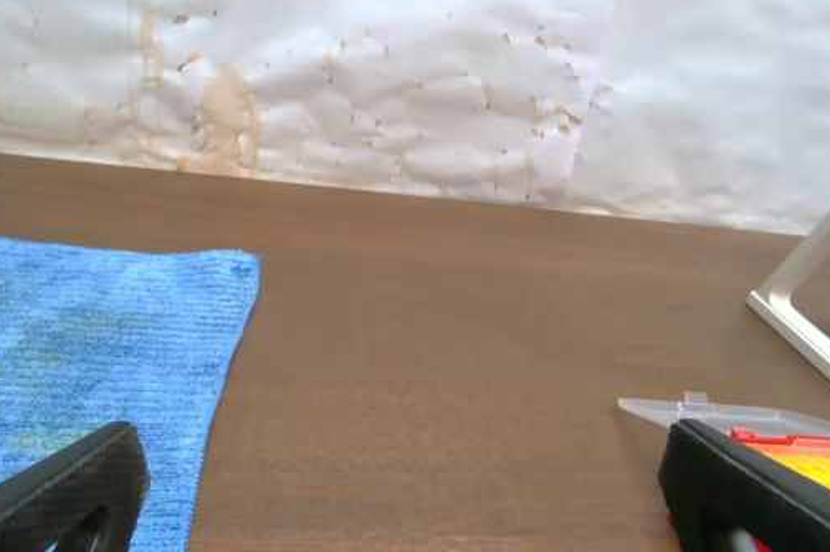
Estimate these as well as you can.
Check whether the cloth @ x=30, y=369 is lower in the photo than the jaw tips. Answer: no
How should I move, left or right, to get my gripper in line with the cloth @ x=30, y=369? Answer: left
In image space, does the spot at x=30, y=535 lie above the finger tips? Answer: no
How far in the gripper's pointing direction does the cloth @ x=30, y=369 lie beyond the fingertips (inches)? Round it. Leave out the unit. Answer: 7
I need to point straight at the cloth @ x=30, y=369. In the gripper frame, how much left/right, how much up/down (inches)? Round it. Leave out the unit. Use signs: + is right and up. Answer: -9, -5
